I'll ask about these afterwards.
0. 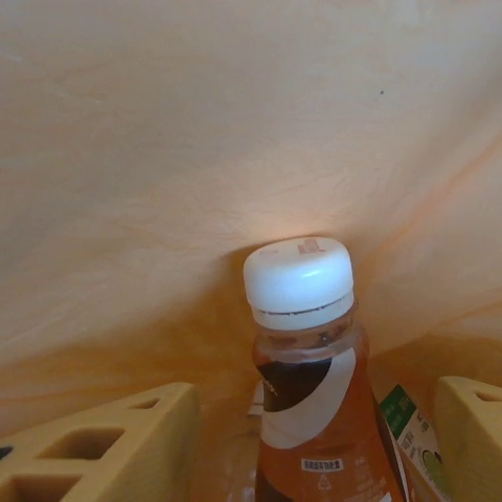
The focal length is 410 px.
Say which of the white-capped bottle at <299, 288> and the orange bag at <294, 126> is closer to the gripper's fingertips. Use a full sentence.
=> Of the white-capped bottle at <299, 288> and the orange bag at <294, 126>, the one the claw is nearest to is the white-capped bottle.
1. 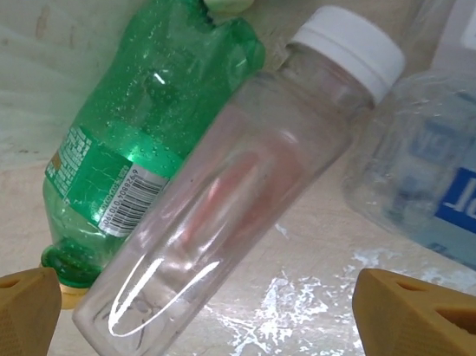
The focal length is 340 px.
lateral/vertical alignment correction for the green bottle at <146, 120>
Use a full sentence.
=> The alignment correction needed for the green bottle at <146, 120> in the end effector's frame is 0.9 inches to the left and 1.1 inches up.
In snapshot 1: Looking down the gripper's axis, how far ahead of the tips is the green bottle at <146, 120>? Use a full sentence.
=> Along the gripper's pointing direction, the green bottle at <146, 120> lies ahead of the fingertips by 2.3 inches.
